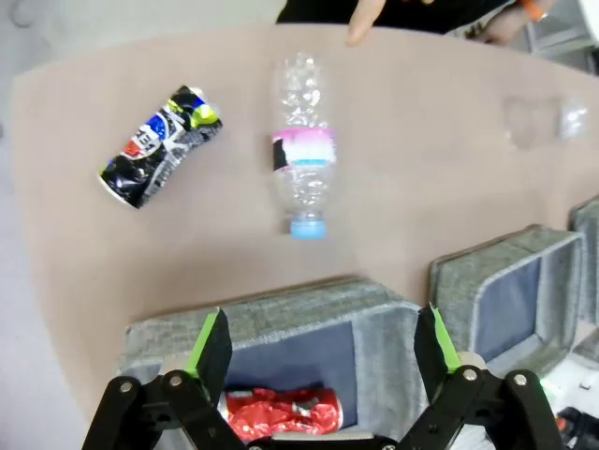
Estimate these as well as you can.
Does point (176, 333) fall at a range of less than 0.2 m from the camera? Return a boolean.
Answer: false
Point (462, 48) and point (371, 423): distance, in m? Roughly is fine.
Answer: In the real scene, point (462, 48) and point (371, 423) are separated by 0.51 m, point to point.
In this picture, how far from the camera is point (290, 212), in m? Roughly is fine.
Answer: The range from the camera to point (290, 212) is 0.32 m.
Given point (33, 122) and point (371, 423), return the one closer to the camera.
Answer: From the camera's viewpoint, the closer of point (33, 122) and point (371, 423) is point (33, 122).
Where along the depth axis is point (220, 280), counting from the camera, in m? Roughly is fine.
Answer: Point (220, 280) lies at roughly 0.32 m from the camera.
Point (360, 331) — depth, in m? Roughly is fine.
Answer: Looking through the camera, point (360, 331) is about 0.37 m away.
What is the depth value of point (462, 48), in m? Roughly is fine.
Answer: Looking through the camera, point (462, 48) is about 0.38 m away.
